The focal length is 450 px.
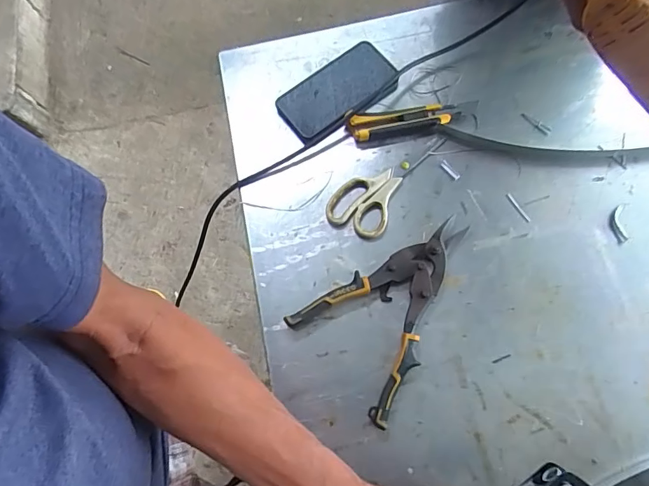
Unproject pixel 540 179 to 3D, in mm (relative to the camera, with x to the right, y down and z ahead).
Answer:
(275, -81, 575)

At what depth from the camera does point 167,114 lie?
1559mm

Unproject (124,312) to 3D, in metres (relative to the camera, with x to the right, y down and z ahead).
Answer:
(-0.145, 0.050, 0.328)

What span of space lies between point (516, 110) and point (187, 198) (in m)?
1.087

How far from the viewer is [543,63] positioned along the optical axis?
2.080 feet

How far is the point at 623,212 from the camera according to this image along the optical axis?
55.4 cm

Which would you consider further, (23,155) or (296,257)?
(296,257)

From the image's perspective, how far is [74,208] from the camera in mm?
283

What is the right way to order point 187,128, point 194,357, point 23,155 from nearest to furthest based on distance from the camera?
point 23,155 → point 194,357 → point 187,128

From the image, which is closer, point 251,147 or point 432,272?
point 432,272

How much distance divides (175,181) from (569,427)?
1.304 m

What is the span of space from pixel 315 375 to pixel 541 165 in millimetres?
389

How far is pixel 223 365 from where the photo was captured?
356mm

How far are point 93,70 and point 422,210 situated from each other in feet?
5.075

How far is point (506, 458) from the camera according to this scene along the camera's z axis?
0.482 meters

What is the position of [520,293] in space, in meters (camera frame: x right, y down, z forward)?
(0.232, 0.060, 0.534)

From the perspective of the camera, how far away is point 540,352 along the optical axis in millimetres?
513

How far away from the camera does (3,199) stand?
222 mm

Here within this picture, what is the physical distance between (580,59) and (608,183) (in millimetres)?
192

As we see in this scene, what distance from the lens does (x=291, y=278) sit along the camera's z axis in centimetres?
55.9

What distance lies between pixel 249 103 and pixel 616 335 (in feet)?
1.808

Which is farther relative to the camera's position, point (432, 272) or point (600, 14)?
point (432, 272)

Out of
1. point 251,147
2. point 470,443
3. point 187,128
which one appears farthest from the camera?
point 187,128
